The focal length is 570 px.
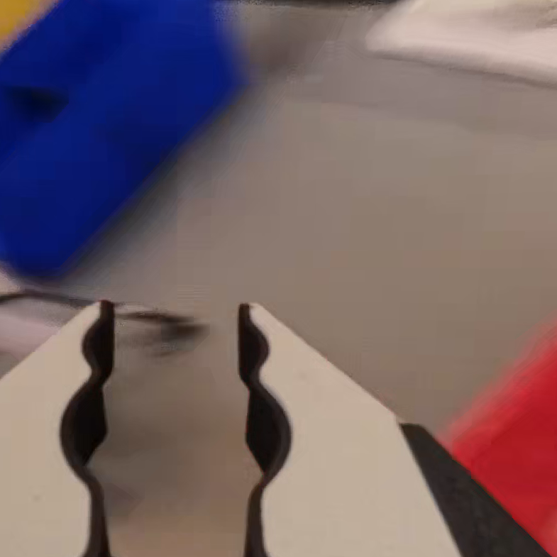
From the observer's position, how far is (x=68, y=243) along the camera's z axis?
0.469m

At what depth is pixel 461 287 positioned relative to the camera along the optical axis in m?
0.336

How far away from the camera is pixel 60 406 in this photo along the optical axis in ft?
0.299

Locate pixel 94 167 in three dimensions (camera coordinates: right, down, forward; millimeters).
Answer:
(-152, -89, 464)

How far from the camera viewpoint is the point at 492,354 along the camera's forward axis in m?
0.302

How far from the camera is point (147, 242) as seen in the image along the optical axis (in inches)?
18.12

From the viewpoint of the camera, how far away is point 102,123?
457 mm

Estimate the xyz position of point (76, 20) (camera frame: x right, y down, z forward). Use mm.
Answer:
(-215, -265, 616)

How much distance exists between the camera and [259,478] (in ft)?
0.960

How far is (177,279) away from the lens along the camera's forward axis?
0.419m

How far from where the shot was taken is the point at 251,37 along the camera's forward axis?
61.9 centimetres

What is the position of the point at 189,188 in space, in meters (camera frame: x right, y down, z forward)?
(-0.078, -0.073, 0.489)
